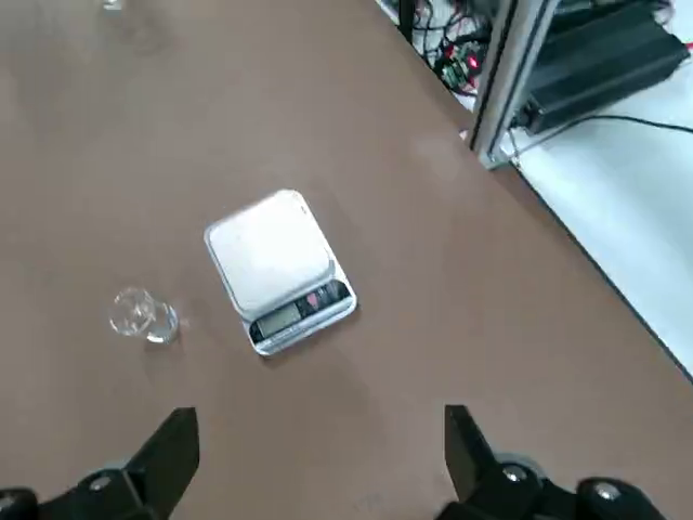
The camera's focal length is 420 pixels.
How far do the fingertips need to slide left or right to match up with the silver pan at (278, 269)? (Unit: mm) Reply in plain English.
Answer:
Lining my fingers up with the silver pan at (278, 269) takes a sideways move of 84 millimeters to the left.
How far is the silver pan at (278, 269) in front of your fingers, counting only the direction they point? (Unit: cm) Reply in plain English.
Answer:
Counting only the direction the gripper points, the silver pan at (278, 269) is ahead of the jaw tips by 40.1 centimeters.
